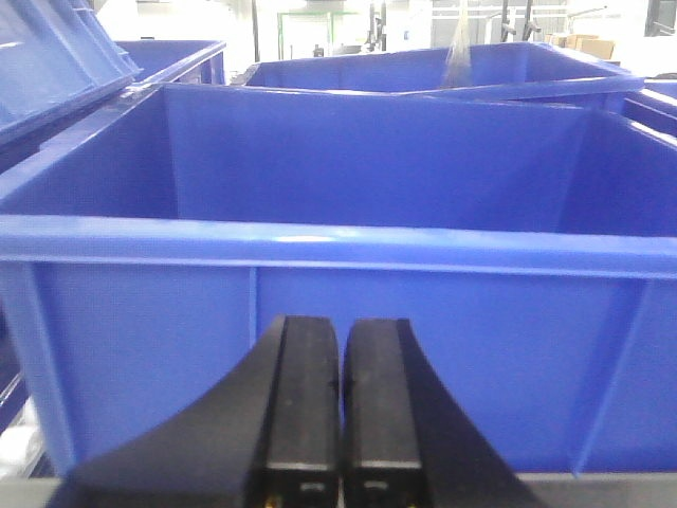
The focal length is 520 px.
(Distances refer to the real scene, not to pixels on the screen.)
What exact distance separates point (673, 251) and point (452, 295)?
0.333ft

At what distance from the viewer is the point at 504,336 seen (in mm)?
274

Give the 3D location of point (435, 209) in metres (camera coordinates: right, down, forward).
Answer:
(0.121, -0.024, 0.581)

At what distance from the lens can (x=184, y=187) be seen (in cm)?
57.0

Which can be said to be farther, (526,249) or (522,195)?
(522,195)

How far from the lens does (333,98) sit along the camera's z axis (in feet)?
1.75

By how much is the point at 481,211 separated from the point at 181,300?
415 millimetres

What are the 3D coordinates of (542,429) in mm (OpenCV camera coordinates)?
(125, 115, 306)

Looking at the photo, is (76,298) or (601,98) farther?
(601,98)

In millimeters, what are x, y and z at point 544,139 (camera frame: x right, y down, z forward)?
(231, -97, 556)

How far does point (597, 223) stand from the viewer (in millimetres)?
519

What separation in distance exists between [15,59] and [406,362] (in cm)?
46.7

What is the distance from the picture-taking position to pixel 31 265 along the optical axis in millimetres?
235

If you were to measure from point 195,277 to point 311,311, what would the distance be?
2.30 inches

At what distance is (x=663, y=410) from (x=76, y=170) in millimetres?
381

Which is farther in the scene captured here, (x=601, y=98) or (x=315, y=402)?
(x=601, y=98)

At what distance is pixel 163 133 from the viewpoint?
1.729ft

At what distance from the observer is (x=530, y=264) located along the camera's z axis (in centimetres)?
24.2

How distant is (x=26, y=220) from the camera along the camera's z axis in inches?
9.20

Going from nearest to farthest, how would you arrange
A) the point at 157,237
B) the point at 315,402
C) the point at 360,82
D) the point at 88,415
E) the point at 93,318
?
1. the point at 315,402
2. the point at 157,237
3. the point at 93,318
4. the point at 88,415
5. the point at 360,82

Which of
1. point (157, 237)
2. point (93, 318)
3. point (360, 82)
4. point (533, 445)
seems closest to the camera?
point (157, 237)

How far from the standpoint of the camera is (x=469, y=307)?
26.3cm

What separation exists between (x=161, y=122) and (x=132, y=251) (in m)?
0.32
